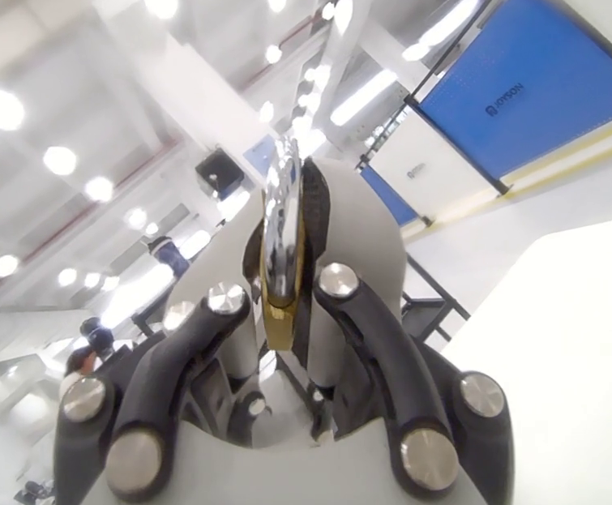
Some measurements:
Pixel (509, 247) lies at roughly 2.51 meters from the camera.
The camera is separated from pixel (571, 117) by 2.45 meters.
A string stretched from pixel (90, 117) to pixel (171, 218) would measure 2.27 meters.
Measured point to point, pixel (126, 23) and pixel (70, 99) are 1.48 meters apart.
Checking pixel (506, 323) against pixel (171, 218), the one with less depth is pixel (506, 323).
